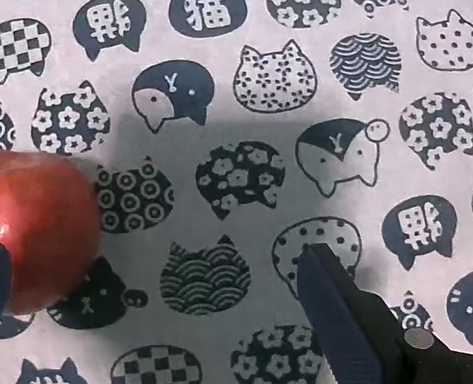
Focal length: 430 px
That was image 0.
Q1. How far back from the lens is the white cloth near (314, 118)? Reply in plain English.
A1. Close to 20.9 centimetres.

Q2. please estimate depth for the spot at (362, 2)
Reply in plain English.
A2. The camera is 21.2 centimetres from the spot at (362, 2).

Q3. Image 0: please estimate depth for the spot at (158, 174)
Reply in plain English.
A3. It's 20.3 centimetres away.

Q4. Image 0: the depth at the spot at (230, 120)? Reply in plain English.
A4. The spot at (230, 120) sits about 20.8 centimetres away.

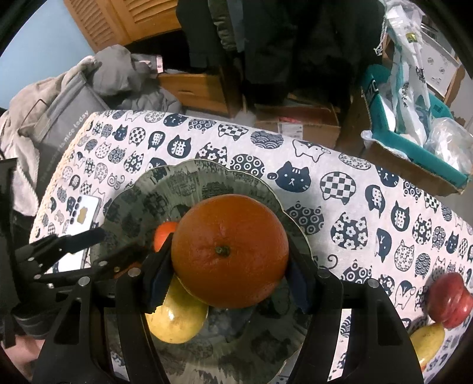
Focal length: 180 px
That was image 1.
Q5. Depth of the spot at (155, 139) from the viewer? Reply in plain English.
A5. 26.1 centimetres from the camera.

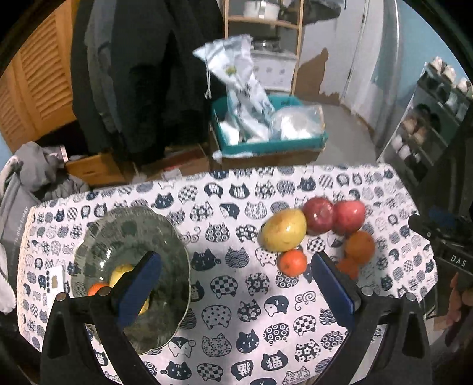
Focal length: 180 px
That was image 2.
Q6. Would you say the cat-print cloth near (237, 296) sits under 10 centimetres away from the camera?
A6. no

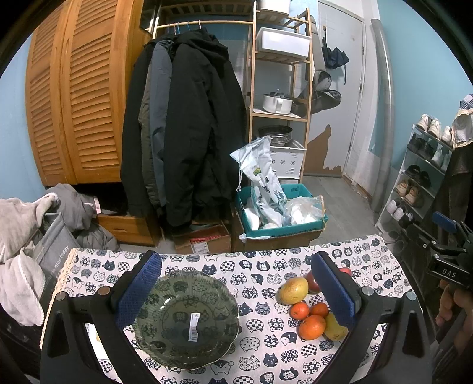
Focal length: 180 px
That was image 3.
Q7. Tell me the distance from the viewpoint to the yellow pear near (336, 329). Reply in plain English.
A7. Estimated at 27.6 centimetres.

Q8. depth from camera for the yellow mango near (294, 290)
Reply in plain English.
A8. I'd say 36.4 centimetres.

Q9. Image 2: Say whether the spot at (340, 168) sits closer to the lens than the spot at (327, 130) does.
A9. yes

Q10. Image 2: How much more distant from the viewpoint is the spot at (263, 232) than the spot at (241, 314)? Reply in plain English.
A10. Close to 5.5 centimetres.

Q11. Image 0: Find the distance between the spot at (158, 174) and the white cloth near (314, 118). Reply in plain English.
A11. The distance is about 8.1 centimetres.

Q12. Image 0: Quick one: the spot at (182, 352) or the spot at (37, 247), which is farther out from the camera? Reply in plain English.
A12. The spot at (182, 352) is farther.

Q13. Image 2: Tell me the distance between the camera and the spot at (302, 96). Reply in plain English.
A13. Roughly 146.8 centimetres.

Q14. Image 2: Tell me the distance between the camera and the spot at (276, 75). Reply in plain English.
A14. Around 58.8 centimetres.

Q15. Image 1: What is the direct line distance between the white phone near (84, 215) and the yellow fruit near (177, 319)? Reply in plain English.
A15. They're about 25.5 centimetres apart.

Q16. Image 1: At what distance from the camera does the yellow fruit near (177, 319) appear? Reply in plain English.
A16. 11.5 centimetres from the camera.

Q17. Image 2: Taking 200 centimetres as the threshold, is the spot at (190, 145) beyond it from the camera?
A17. no

